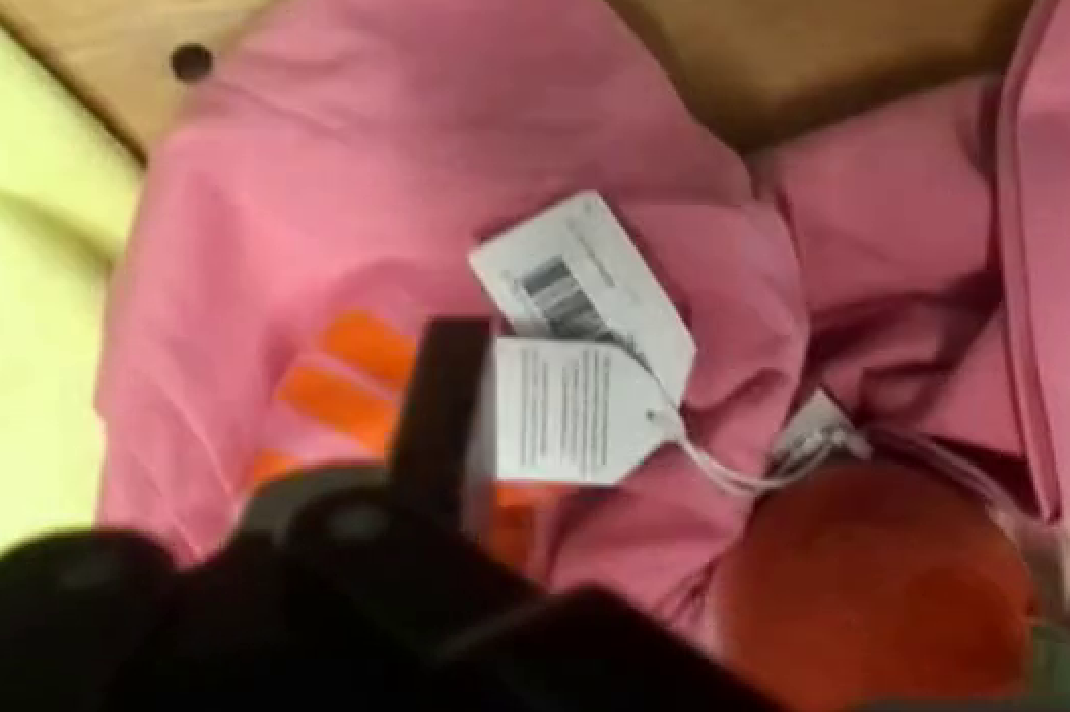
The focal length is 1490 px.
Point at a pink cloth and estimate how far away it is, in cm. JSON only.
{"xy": [443, 92], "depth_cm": 32.4}
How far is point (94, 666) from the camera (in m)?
0.10
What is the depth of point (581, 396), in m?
0.30
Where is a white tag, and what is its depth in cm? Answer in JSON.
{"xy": [587, 416], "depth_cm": 30.5}
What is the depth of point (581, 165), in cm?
32.6
